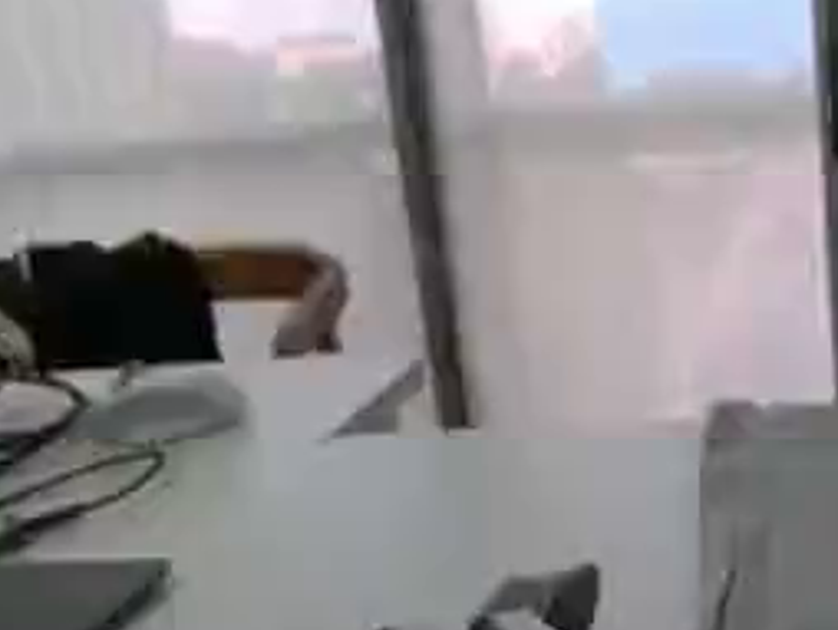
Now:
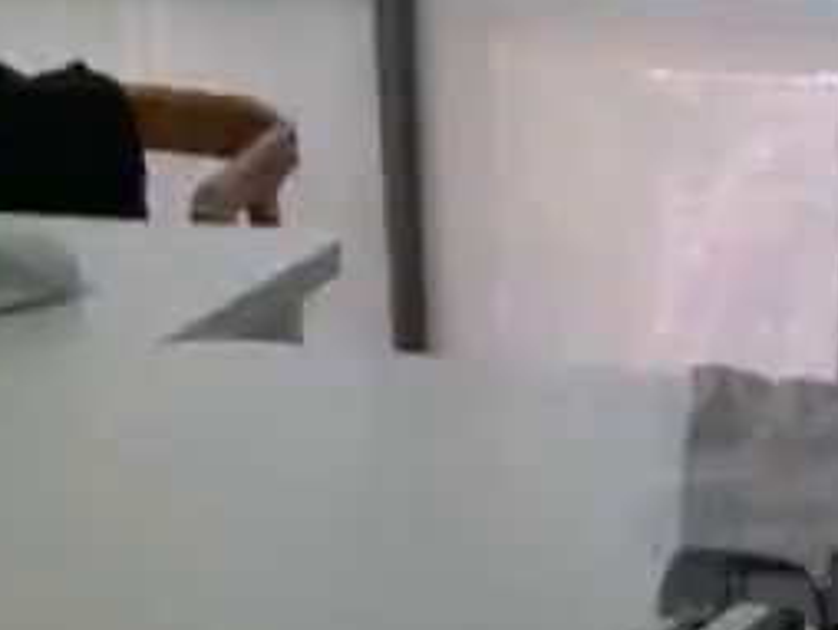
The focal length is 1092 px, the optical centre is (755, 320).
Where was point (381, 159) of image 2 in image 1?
[416, 282]
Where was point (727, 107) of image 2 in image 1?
[714, 201]
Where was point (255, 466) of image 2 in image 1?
[417, 510]
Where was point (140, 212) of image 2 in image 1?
[215, 353]
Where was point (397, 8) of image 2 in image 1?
[418, 150]
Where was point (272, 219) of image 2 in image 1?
[335, 344]
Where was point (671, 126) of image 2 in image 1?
[667, 224]
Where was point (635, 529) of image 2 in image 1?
[671, 517]
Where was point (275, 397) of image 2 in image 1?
[415, 468]
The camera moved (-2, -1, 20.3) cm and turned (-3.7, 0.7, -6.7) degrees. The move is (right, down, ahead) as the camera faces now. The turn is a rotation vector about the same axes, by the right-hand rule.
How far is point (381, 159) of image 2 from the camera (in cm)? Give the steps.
In image 1: (416, 282)
Lens distortion: small
Corrected for the turn = (416, 282) rotated by (3.7, -0.7, 6.7) degrees = (410, 170)
Parallax in x = 410 - 381 = 29 px
Pixels from centre = 410 - 755 = -345 px
Depth = (focal length × move right - pixels from centre × move ahead) / parallax = (1092 × (-2) - (-345) × 20.3) / 29 = (-2184 - (-7003.5)) / 29 = 4819.5 / 29 = 166.2 cm
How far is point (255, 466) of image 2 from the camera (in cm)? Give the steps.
In image 1: (417, 510)
Lens distortion: small
Corrected for the turn = (417, 510) rotated by (3.7, -0.7, 6.7) degrees = (389, 398)
Parallax in x = 389 - 255 = 134 px
Pixels from centre = 389 - 755 = -366 px
Depth = (focal length × move right - pixels from centre × move ahead) / parallax = (1092 × (-2) - (-366) × 20.3) / 134 = (-2184 - (-7429.8)) / 134 = 5245.8 / 134 = 39.1 cm
